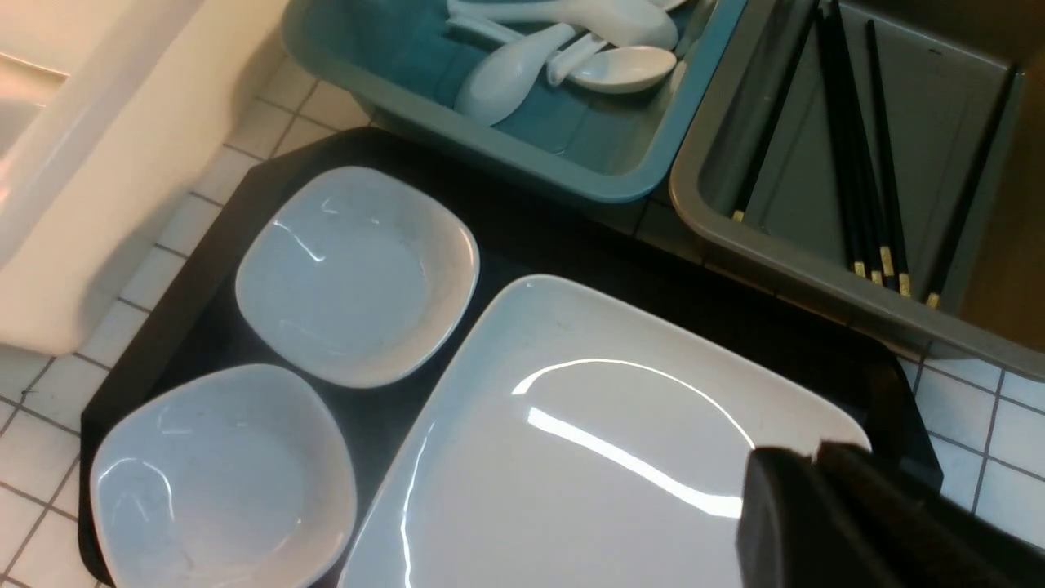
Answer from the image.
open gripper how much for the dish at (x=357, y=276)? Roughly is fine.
12 cm
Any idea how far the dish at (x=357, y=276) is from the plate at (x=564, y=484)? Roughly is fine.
17 cm
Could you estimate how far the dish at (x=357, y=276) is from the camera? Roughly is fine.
45 cm
